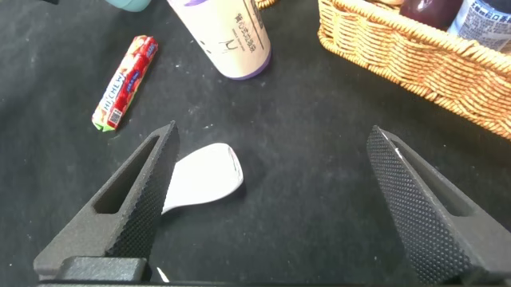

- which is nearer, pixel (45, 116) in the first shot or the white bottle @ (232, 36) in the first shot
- The white bottle @ (232, 36) in the first shot.
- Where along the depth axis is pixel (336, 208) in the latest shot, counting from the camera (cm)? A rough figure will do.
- 21 centimeters.
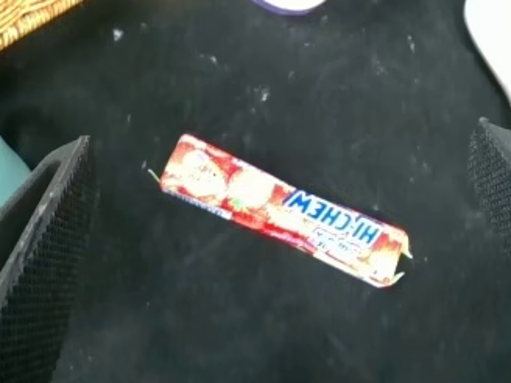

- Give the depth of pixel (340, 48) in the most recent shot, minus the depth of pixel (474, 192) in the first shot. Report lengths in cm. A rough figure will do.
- 12 centimeters.
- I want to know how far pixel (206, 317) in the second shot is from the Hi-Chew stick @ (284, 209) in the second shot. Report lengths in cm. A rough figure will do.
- 6 centimeters.
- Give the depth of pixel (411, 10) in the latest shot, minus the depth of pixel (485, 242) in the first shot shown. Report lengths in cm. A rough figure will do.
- 25 centimeters.
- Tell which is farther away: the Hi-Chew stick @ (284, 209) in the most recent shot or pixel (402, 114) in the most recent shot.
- Pixel (402, 114) in the most recent shot.
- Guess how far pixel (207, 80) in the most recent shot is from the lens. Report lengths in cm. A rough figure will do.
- 28 centimeters.
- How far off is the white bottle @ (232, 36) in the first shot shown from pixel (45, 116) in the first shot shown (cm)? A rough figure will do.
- 31 centimeters.
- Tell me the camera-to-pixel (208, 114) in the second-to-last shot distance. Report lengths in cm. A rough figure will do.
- 28 centimeters.
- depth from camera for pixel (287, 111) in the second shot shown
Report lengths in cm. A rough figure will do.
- 28 centimeters.
